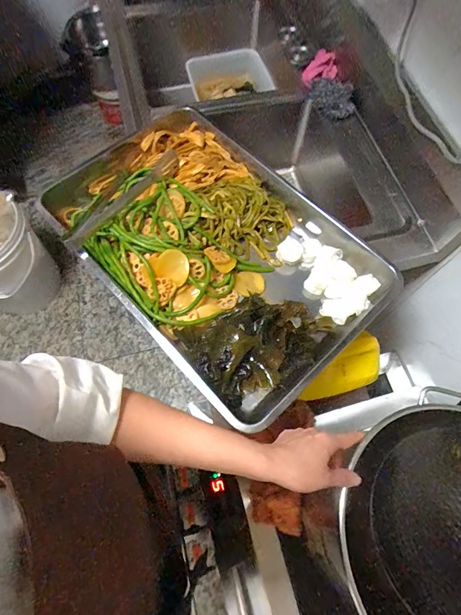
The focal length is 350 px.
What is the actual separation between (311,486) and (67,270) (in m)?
1.476

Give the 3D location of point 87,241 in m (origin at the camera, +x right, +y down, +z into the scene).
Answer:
(-0.262, -0.120, 0.644)

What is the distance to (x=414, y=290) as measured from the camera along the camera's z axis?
2.816 feet

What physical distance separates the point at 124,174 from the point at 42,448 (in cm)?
62.7

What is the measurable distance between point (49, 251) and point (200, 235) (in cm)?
107.4

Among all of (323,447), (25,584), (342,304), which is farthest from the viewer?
(342,304)

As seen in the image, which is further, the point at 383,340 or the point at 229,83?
the point at 229,83

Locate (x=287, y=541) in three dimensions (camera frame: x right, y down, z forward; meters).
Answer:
(0.099, 0.405, 0.619)

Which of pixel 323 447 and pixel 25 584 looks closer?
pixel 25 584

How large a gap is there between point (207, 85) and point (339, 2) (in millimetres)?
498

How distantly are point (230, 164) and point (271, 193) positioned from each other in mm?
112

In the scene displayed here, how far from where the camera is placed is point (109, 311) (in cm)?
147.1

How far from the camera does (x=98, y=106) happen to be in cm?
176.8

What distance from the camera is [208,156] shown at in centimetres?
75.9

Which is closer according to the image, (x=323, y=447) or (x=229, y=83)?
(x=323, y=447)

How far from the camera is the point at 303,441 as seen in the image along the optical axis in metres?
0.399

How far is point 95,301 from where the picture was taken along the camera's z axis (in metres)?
1.493

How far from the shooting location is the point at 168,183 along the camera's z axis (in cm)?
70.6

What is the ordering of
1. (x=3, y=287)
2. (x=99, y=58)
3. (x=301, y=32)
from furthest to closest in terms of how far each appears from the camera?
(x=99, y=58) > (x=3, y=287) > (x=301, y=32)

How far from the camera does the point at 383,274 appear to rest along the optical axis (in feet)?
2.148

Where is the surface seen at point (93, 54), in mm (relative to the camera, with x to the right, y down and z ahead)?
(-624, -1150, 1593)

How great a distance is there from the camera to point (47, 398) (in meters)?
0.306

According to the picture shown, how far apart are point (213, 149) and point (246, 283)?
32.8cm
